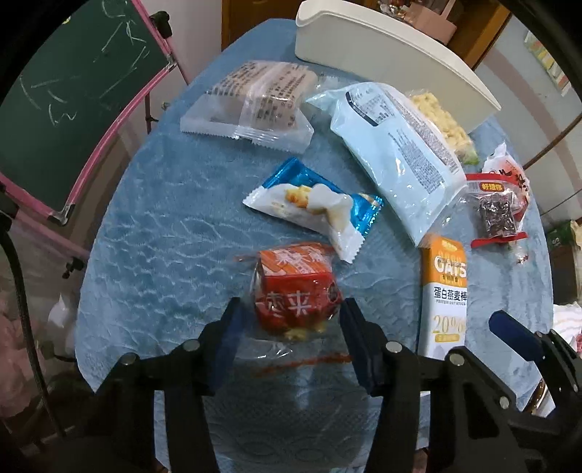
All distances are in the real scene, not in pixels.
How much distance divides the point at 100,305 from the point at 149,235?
61mm

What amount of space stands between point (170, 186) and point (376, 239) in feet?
0.493

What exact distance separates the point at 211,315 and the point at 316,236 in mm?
80

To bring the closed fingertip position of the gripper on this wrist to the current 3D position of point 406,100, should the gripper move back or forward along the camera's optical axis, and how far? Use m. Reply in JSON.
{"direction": "forward", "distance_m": 0.036}

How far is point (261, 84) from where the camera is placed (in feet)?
0.430

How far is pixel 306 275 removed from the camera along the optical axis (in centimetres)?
10.4

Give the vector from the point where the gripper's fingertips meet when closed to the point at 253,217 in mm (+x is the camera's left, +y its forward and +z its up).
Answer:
(22, 10, 54)

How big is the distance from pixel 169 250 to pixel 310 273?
0.088 m

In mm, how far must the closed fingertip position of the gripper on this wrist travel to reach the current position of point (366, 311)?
49

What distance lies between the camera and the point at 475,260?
6.34 inches

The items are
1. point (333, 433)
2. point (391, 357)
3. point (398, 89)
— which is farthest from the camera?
point (398, 89)

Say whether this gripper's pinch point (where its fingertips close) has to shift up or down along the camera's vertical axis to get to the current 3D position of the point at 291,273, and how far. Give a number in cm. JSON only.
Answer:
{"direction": "up", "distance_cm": 2.3}

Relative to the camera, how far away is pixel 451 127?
0.177 metres

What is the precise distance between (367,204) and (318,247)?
4.3 cm

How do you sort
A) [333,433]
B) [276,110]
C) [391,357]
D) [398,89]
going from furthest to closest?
1. [398,89]
2. [276,110]
3. [333,433]
4. [391,357]

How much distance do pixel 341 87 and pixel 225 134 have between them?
0.356 ft

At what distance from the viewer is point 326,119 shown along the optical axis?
0.155m

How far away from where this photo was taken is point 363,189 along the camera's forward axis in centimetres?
16.0

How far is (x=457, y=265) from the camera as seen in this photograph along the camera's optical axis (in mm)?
132

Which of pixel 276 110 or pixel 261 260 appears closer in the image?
pixel 261 260

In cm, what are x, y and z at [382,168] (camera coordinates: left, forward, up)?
(-6.5, 13.8, 5.4)

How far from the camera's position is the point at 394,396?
0.051 metres

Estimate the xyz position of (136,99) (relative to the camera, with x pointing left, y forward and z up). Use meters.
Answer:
(0.353, 0.342, 0.343)

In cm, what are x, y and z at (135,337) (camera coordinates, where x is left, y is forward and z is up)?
(9.5, 10.6, -5.6)

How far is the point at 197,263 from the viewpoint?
12.7cm

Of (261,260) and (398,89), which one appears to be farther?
(398,89)

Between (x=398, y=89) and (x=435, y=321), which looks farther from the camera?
(x=398, y=89)
